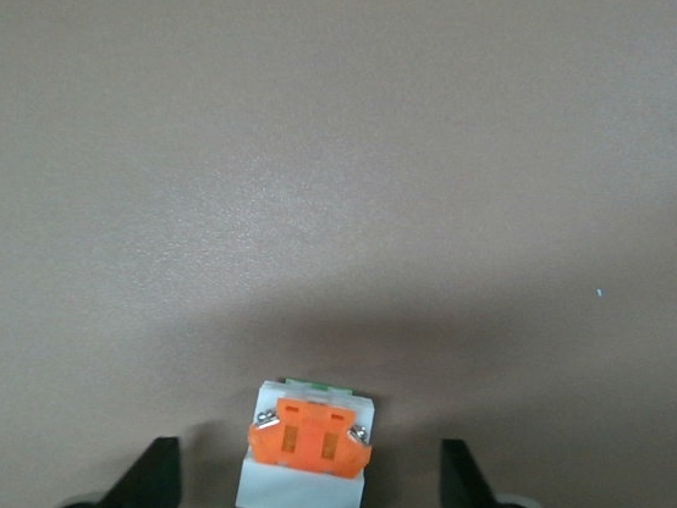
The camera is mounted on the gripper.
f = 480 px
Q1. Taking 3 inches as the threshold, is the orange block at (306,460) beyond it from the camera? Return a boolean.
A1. True

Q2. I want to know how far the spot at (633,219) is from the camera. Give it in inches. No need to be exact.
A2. 7 inches.

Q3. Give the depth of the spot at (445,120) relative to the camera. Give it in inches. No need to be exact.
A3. 7 inches.

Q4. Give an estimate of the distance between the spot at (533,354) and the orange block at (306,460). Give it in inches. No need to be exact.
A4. 3 inches.

